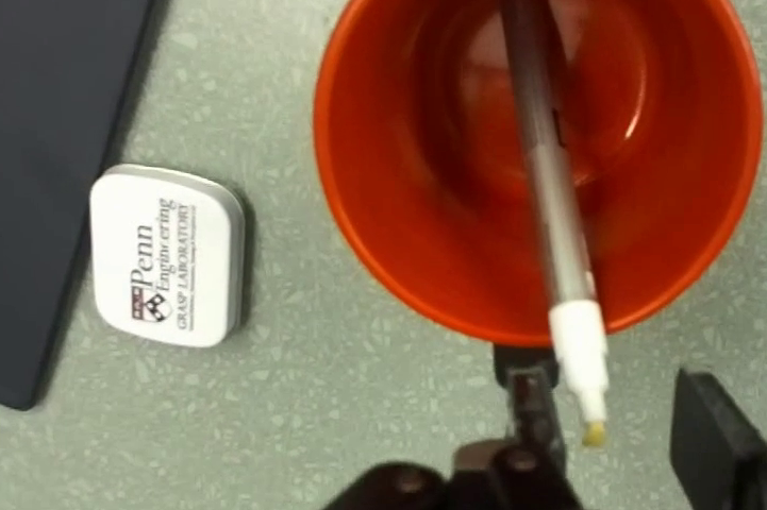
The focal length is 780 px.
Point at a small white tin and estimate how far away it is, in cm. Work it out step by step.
Position in the image: (167, 255)
Edges: (90, 253), (245, 258)
Size in the image = √((245 − 90)² + (258 − 253)²) = 155 px
Actual size ≈ 5.2 cm
Distance from the camera = focal length × actual size / size in the image = 780 × 5.2 / 155 = 26.2 cm
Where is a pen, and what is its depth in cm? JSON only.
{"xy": [553, 198], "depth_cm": 17.3}
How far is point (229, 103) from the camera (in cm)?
24.7
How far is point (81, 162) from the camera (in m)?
0.256
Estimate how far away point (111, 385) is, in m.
0.303
